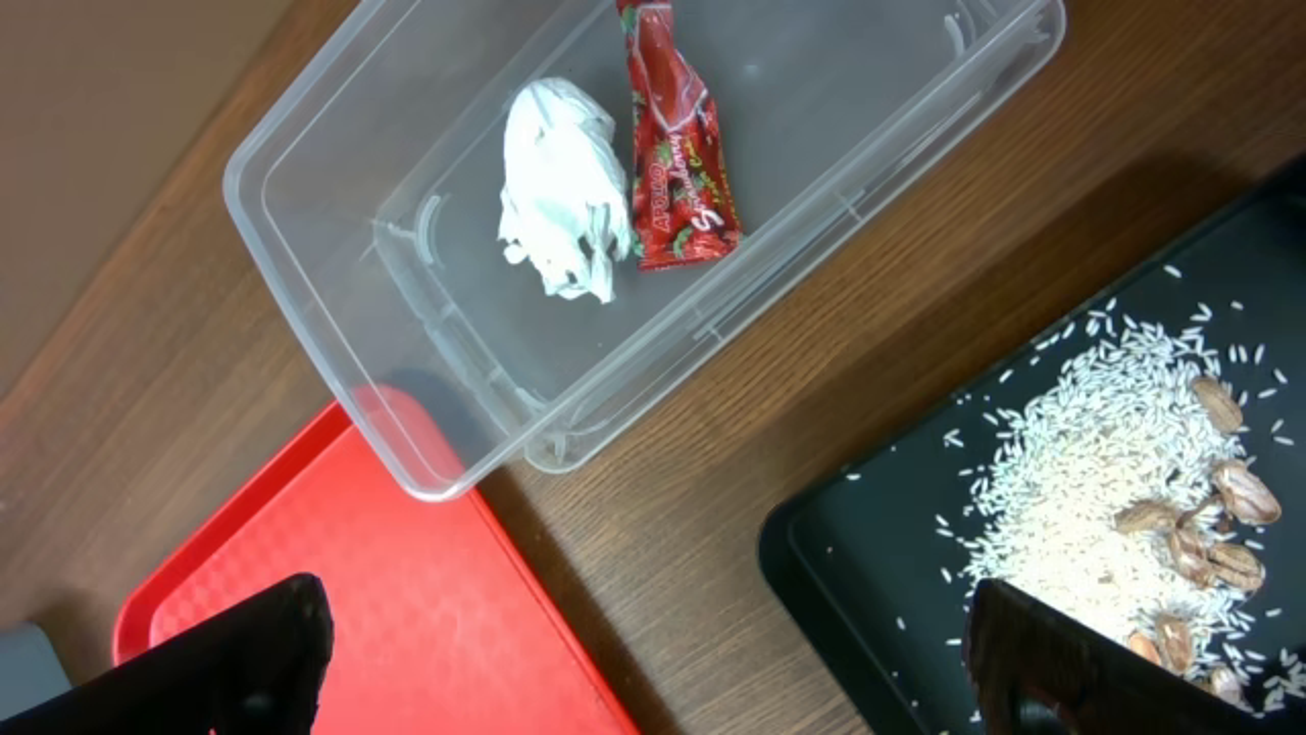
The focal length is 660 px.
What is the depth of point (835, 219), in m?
0.302
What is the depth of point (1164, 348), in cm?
26.8
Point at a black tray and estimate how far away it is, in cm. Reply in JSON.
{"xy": [854, 554], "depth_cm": 30.5}
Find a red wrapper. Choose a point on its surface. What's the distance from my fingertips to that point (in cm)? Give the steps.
Where the fingertips would meet: pixel (645, 608), depth ~ 9.5 cm
Red wrapper: pixel (686, 221), depth ~ 31.1 cm
Ahead = object depth - fingertip depth = 31.1 - 9.5 = 21.6 cm
Right of the fingertips ~ 1.9 cm
Down from the fingertips ~ -10.2 cm
Distance = sqrt(ahead**2 + right**2 + down**2) = sqrt(21.6**2 + 1.9**2 + (-10.2)**2) = 24.0 cm
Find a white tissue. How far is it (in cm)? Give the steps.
Position in the image: (564, 176)
Opposite edges: (562, 294), (573, 86)
Apparent size = sqrt((573 - 562)**2 + (294 - 86)**2) = 208 px
Physical size ~ 9.9 cm
Distance from the camera = focal length * physical size / apparent size = 660 * 9.9 / 208 = 31.4 cm
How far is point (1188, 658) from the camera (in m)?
0.262
